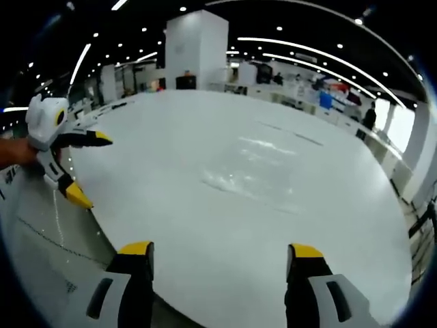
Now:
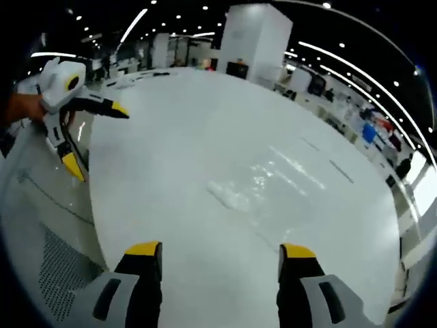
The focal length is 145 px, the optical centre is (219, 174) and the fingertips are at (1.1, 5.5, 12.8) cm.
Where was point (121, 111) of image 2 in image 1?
[105, 138]
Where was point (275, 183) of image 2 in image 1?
[255, 162]
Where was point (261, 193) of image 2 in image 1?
[246, 172]
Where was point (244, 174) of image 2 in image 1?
[225, 162]
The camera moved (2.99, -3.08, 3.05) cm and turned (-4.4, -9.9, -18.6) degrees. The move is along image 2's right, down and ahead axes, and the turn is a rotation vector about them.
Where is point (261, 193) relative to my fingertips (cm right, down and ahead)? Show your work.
Match in image 1: (246, 172)
Lens distortion: small
Without the rotation = (246, 172) rotated by (4.4, 9.9, 18.6) degrees = (274, 174)
Shift in y = 174 - 193 = -19 px
Pixels from centre = 174 - 174 = 0 px
Depth = (focal length · move down - pixels from centre · move ahead) / shift = (145 · (-3.08) - 0 · 3.05) / (-19) = (-446.6 - 0) / (-19) = -446.6 / (-19) = 23.5 cm
Right of the camera ≈ 7.1 cm
Down from the camera ≈ 3.3 cm
From the fingertips = (right, down, depth) - fingertips = (7.1, 3.3, 23.5) - (1.1, 5.5, 12.8) = (6.0, -2.2, 10.7) cm
Would closing now pinch that exact spot? no
